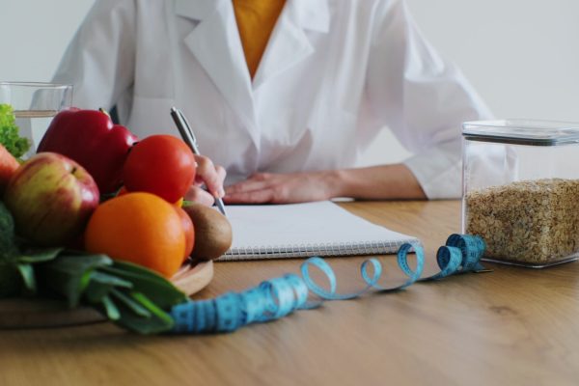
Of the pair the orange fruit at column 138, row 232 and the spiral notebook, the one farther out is the spiral notebook.
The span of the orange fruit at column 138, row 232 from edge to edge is 8 centimeters.
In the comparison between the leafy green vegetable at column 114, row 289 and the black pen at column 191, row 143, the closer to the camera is the leafy green vegetable.
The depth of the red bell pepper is 116 centimeters.
